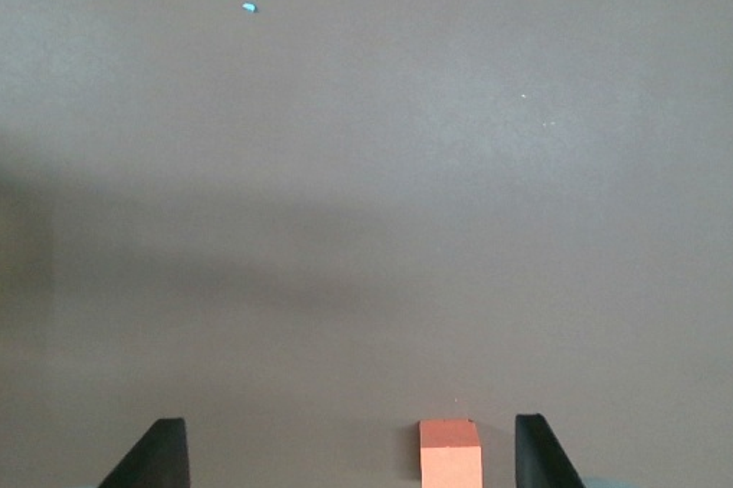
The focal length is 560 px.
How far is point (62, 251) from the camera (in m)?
0.589
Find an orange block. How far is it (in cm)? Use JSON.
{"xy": [451, 448], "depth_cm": 55.1}
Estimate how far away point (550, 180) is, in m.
0.571
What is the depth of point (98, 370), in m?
0.605
